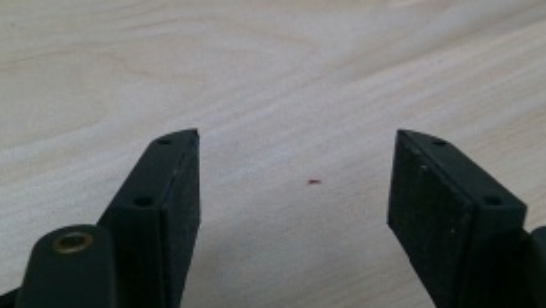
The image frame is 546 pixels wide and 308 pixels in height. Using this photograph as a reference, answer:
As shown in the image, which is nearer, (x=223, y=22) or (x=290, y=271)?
(x=290, y=271)

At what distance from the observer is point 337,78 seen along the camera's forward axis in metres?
0.15

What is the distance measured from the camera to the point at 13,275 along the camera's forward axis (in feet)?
0.37

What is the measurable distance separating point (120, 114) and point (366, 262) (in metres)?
0.08

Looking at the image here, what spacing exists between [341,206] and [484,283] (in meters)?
0.06

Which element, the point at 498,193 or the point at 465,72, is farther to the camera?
the point at 465,72

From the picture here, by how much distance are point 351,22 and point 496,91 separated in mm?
54

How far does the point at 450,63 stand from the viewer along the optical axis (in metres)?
0.16

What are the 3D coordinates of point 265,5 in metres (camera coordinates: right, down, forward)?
(-0.003, -0.052, 0.162)

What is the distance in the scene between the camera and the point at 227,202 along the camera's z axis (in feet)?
0.41

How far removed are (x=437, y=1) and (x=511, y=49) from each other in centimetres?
3.1

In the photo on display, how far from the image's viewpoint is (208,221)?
12.3cm

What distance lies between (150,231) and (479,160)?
0.350 feet

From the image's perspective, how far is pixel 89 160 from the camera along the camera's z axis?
12.8 centimetres

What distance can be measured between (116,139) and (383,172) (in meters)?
0.08

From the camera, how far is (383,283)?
12.0 cm

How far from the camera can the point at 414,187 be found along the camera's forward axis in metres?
0.09

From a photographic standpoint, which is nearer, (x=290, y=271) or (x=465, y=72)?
(x=290, y=271)

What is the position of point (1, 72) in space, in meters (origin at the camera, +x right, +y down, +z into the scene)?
(-0.084, -0.025, 0.139)

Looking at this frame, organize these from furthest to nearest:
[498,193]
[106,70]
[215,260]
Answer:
1. [106,70]
2. [215,260]
3. [498,193]

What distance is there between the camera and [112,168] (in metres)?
0.13

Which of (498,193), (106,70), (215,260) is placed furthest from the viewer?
(106,70)

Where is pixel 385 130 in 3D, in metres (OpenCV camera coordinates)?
(0.035, -0.007, 0.142)
